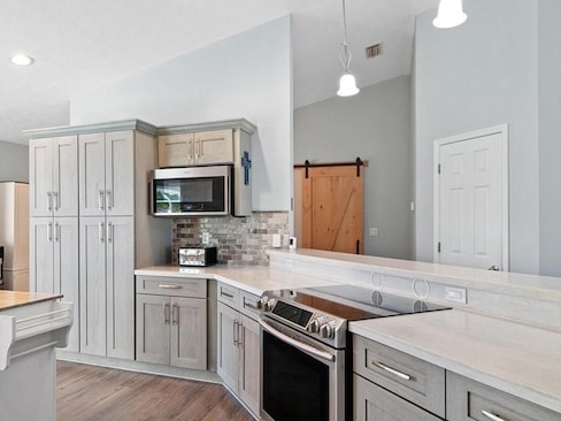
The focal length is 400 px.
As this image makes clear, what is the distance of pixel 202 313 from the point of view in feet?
10.4

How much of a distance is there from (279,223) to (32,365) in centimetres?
228

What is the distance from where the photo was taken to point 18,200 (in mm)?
5914

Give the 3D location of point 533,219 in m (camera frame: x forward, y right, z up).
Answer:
(3.48, 2.10, -0.07)

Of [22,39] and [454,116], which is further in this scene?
[454,116]

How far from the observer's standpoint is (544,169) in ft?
11.3

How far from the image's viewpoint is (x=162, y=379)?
328 cm

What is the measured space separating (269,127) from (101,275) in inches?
81.7

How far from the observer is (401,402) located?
1413 mm

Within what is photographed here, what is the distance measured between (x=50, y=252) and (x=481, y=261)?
4080 millimetres

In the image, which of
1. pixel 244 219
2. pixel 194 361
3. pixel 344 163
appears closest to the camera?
pixel 194 361

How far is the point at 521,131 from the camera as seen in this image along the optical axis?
11.7 feet

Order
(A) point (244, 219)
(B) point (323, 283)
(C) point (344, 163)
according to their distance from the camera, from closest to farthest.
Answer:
1. (B) point (323, 283)
2. (A) point (244, 219)
3. (C) point (344, 163)

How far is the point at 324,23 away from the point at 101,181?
107 inches

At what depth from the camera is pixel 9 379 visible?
6.19ft

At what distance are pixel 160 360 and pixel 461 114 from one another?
3616mm

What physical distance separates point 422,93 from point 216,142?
2357 millimetres

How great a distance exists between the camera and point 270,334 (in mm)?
2152

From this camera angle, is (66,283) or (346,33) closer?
(66,283)

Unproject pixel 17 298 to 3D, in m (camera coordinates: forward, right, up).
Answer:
(2.02, -1.41, -0.47)

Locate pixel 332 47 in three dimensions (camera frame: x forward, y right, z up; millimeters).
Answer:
(4717, 601, 1898)

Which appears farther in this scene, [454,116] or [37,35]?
[454,116]

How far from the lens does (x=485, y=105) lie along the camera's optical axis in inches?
150
